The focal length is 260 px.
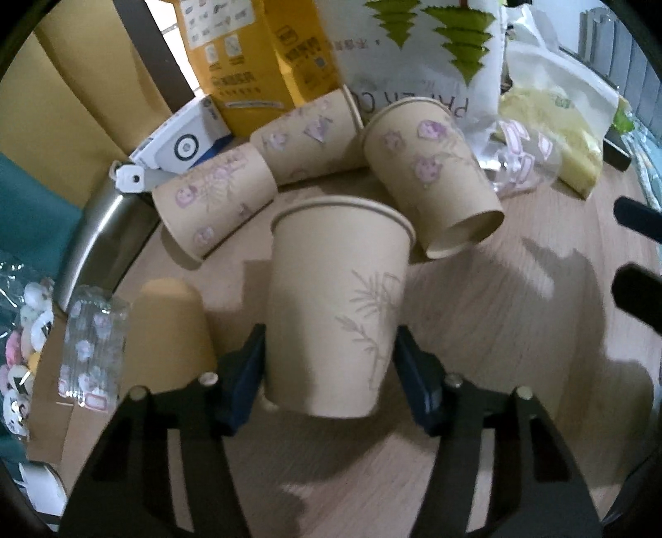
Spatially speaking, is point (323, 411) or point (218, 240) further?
point (218, 240)

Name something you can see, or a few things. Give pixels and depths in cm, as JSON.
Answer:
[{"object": "wooden table", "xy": [476, 339], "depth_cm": 12.4}, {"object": "tan paper cup", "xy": [337, 306], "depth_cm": 8.9}]

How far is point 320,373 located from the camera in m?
0.085

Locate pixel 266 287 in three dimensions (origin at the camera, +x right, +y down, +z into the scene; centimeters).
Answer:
(-4.2, 1.3, 16.9)

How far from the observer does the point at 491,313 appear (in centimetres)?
12.8

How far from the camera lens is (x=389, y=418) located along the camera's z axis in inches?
4.56

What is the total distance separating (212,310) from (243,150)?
119 mm

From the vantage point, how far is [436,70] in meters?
0.127

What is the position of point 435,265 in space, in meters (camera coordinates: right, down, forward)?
(0.067, -0.003, 0.151)

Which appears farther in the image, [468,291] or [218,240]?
[218,240]

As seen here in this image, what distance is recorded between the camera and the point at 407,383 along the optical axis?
0.088m

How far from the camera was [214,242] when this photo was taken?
17.7 cm

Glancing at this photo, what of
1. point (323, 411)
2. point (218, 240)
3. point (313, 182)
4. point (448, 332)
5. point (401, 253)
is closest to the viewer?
point (323, 411)

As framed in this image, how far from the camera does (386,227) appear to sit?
99 millimetres

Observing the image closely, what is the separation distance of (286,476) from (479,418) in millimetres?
116

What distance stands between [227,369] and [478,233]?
0.504ft

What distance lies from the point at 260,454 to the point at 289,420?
31 mm

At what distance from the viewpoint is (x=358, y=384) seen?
0.282 ft
